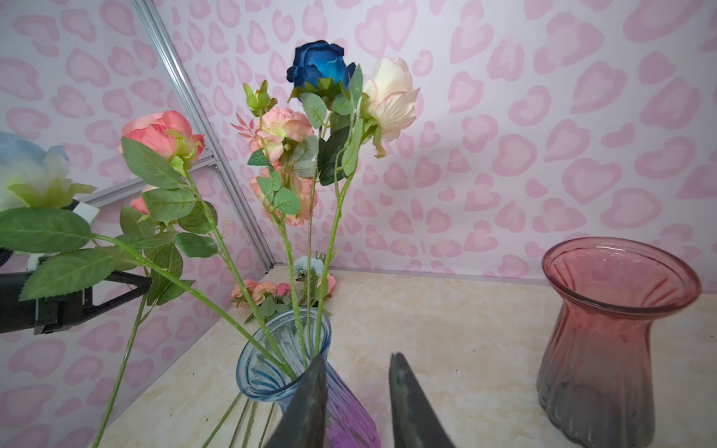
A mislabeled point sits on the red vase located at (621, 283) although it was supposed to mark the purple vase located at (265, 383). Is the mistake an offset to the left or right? Right
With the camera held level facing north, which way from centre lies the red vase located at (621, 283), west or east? East
